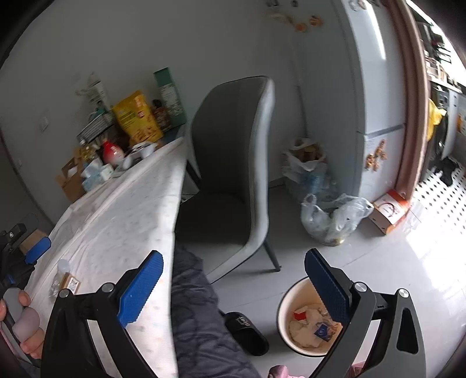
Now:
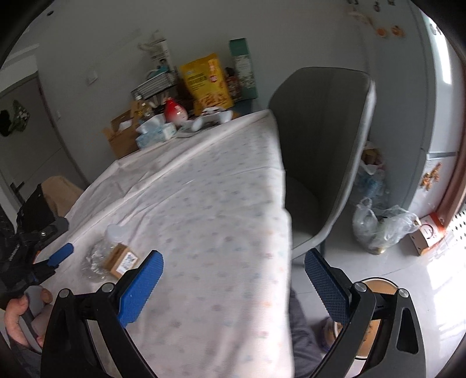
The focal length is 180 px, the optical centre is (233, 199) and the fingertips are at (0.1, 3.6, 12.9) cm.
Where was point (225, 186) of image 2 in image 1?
[131, 219]
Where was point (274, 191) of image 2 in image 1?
[162, 217]
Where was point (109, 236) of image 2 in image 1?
[60, 268]
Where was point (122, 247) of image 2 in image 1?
[67, 274]
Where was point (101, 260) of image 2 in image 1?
[58, 287]
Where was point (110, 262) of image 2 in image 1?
[61, 286]
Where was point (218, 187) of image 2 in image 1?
[127, 220]
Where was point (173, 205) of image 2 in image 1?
[100, 239]
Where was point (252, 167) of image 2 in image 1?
[153, 198]
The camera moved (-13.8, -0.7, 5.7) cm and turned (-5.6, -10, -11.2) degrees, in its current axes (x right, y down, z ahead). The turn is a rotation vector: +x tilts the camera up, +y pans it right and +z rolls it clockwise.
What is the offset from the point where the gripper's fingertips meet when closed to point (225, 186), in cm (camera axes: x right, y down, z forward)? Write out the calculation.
Same point in image 1: (131, 219)
Lens distortion: too large to triangulate
Estimated depth ≈ 30.2 cm
Right of the camera = (x − centre x) × depth ÷ focal length = (225 − 233) × 30.2 ÷ 180 = -1.3 cm
Down from the camera = (y − centre y) × depth ÷ focal length = (186 − 199) × 30.2 ÷ 180 = -2.2 cm
Offset = (right, down, depth) − fingertips = (-1.3, -2.2, 30.2) − (0.1, 3.6, 12.9) = (-1.4, -5.8, 17.3) cm
Between the fingers? no
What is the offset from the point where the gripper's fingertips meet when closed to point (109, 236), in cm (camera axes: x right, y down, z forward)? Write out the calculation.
Same point in image 1: (60, 268)
Lens distortion: too large to triangulate
Estimated depth ≈ 21.4 cm
Right of the camera ≈ -18.1 cm
Down from the camera ≈ 5.4 cm
Offset = (right, down, depth) − fingertips = (-18.1, 5.4, 21.4) − (0.1, 3.6, 12.9) = (-18.2, 1.8, 8.5) cm
Between the fingers? no
